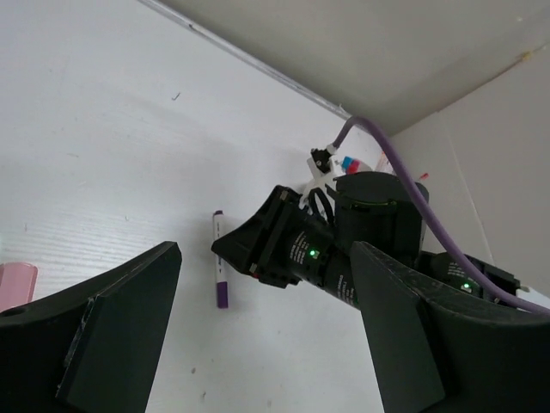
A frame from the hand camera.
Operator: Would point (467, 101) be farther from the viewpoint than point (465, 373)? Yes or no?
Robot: yes
